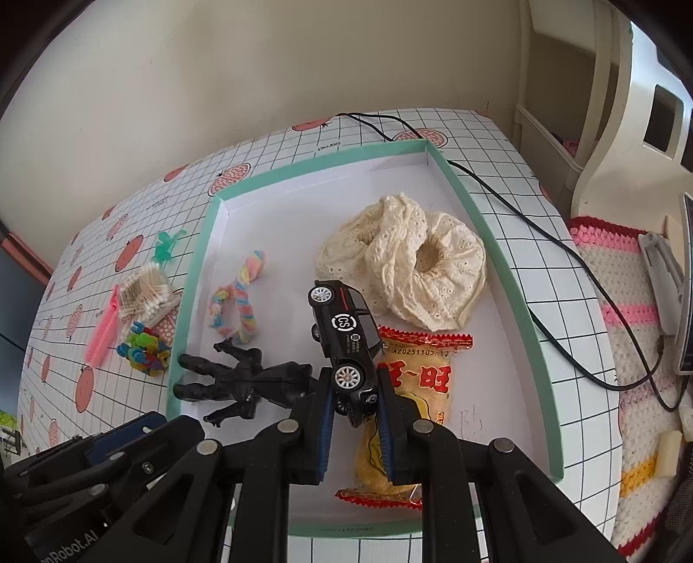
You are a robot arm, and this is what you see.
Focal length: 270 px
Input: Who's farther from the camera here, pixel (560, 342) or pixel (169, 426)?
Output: pixel (560, 342)
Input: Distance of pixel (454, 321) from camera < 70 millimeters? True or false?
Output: false
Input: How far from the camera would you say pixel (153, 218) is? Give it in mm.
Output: 327 millimeters
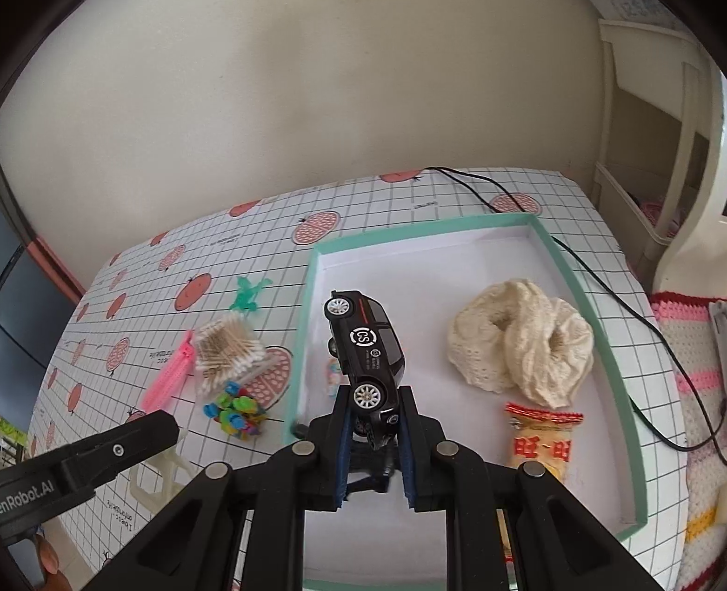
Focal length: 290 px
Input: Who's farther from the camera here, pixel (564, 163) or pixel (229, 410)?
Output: pixel (564, 163)
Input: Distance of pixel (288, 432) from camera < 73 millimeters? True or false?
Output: false
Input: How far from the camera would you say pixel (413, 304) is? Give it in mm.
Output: 246 millimeters
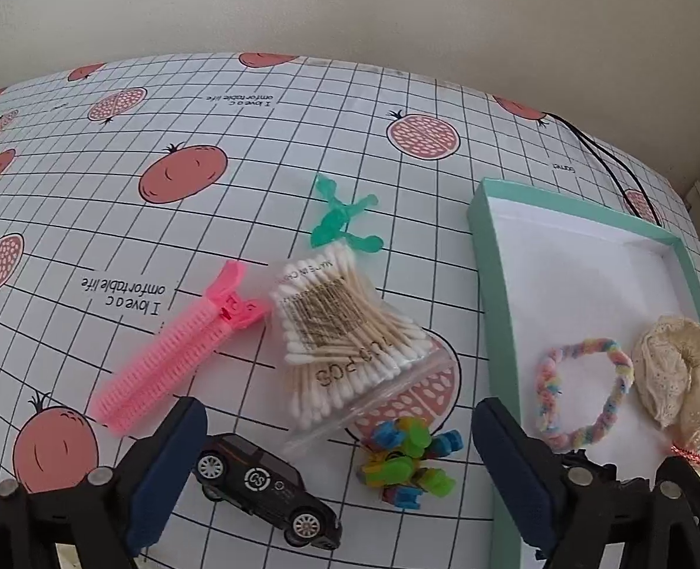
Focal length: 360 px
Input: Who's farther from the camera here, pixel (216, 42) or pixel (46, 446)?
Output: pixel (216, 42)
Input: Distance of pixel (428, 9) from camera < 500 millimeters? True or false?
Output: true
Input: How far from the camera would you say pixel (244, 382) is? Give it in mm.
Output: 172 millimeters
